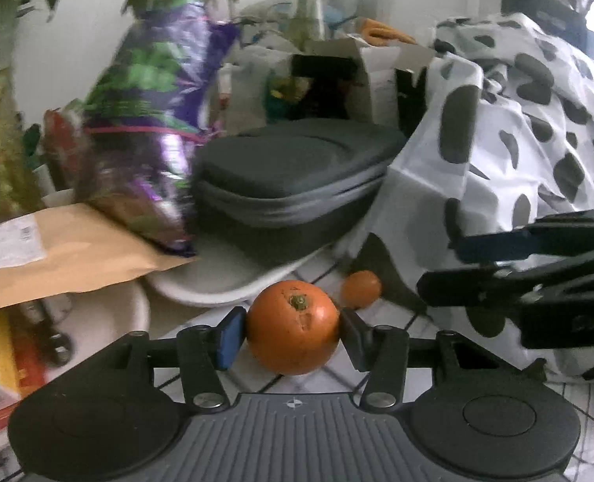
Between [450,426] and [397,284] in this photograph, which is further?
[397,284]

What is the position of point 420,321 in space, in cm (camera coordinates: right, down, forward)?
(9.3, 6.0, 19.9)

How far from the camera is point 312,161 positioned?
0.21 metres

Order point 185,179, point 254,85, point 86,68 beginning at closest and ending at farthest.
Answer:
point 185,179 → point 254,85 → point 86,68

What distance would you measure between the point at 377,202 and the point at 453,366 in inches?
6.41

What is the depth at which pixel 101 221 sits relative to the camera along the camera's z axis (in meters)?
0.18

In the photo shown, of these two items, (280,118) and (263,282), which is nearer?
(263,282)

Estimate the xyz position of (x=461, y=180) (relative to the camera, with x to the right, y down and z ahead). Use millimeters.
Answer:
(123, -46, 191)

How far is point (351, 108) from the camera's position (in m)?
0.35

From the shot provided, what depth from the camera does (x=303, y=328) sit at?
0.425 ft

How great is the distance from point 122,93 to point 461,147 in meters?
0.26

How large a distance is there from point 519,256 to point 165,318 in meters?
0.23

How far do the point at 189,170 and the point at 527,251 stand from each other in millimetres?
237

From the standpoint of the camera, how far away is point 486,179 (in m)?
0.20

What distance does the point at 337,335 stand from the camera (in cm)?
13.8

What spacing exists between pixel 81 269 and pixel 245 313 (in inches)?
3.89

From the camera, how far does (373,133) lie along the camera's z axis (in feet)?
0.91

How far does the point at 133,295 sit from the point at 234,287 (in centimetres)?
7.4

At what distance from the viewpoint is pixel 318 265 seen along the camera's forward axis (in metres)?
0.24

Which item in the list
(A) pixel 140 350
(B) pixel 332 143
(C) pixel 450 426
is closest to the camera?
(C) pixel 450 426

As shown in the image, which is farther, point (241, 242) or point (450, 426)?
point (241, 242)

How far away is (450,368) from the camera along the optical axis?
6.8 cm

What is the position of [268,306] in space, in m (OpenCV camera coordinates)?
(-0.014, 0.031, 0.137)
